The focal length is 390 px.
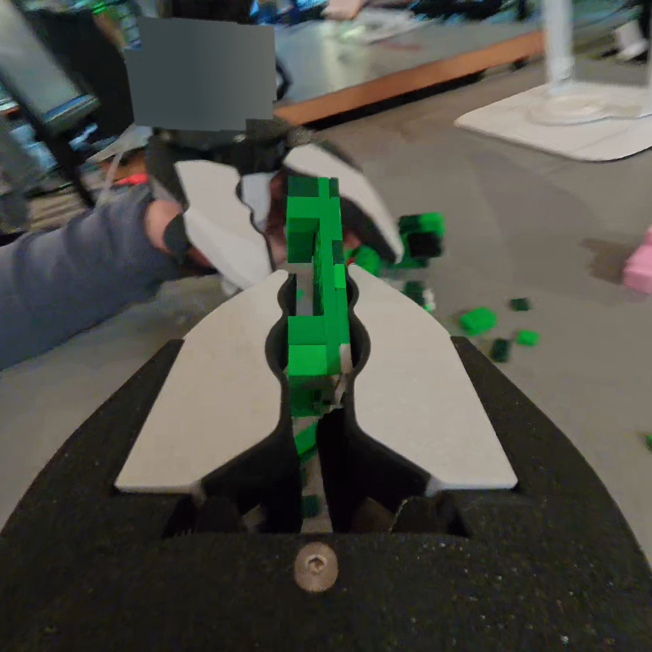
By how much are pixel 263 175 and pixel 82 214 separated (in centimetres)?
16.7

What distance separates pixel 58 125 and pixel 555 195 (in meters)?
0.581

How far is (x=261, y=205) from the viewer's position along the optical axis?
21.6 cm

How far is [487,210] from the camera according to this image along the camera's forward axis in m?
0.316

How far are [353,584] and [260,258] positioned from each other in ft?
0.376

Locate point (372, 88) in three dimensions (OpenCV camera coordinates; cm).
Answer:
(7.2, -37.2, 57.5)

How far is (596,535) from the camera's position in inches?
2.33

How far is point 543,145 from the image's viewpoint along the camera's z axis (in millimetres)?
372

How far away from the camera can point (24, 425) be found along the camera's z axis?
257 millimetres

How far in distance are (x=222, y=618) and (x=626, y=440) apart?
0.180 metres

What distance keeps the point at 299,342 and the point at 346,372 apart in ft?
0.046

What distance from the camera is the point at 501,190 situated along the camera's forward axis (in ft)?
1.096

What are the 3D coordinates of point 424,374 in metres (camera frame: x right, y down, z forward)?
(0.022, 0.010, 0.085)

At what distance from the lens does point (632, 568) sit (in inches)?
2.20

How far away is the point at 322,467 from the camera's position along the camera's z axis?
18.3 cm

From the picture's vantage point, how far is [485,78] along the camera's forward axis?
60.3 centimetres

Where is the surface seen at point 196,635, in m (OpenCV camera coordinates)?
(-0.015, 0.035, 0.046)
